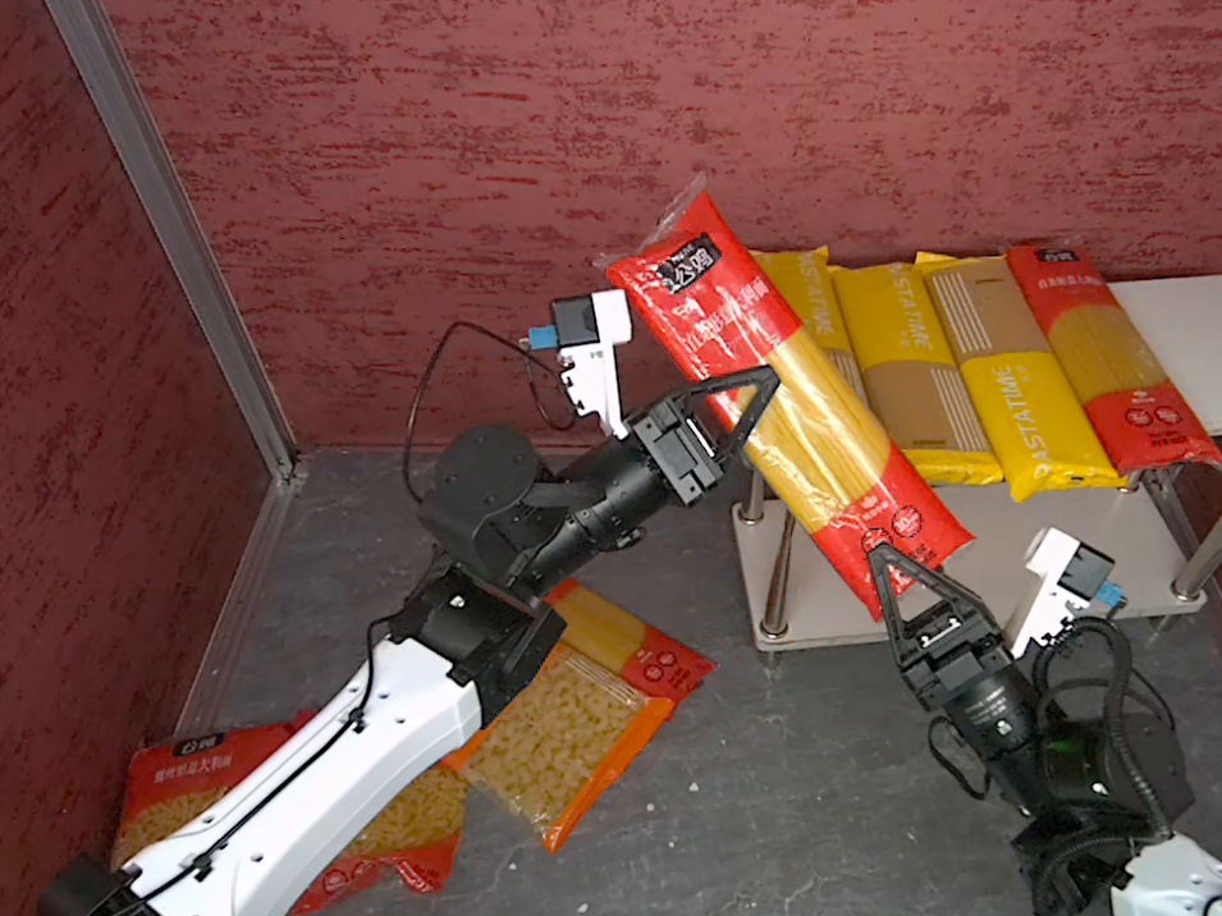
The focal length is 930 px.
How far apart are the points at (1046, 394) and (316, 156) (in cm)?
75.5
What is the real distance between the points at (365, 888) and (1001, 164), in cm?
94.0
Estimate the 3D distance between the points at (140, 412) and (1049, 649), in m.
0.895
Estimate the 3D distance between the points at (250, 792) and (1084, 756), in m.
0.453
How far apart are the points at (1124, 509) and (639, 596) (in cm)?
60.1
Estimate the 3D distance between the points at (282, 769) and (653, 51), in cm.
70.7
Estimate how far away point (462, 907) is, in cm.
86.3
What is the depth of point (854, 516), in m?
0.612
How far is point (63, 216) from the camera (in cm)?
83.9
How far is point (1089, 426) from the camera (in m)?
0.756
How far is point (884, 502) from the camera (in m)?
0.606
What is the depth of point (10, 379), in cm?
76.6
